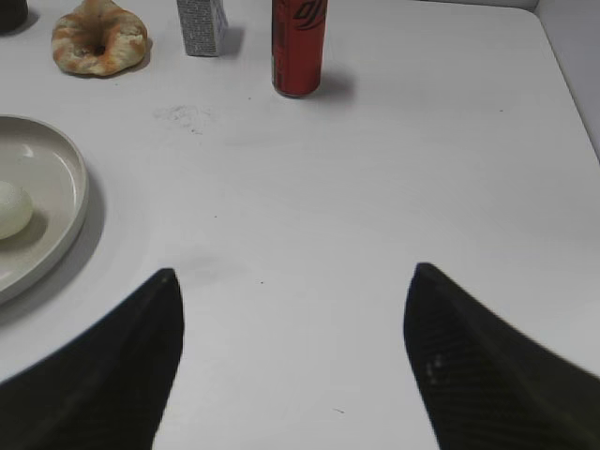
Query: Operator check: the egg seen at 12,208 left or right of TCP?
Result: left
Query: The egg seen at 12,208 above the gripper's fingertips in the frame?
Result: yes
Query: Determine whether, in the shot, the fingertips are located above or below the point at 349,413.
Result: above
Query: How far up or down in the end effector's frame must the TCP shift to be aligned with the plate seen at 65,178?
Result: down 8.1 cm
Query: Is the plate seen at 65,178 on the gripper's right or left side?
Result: left
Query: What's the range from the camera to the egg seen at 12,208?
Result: 38.0 cm
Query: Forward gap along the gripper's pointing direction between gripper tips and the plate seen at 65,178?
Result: 31.3 cm
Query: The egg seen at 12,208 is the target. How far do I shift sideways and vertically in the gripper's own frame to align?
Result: left 22.9 cm, down 8.4 cm
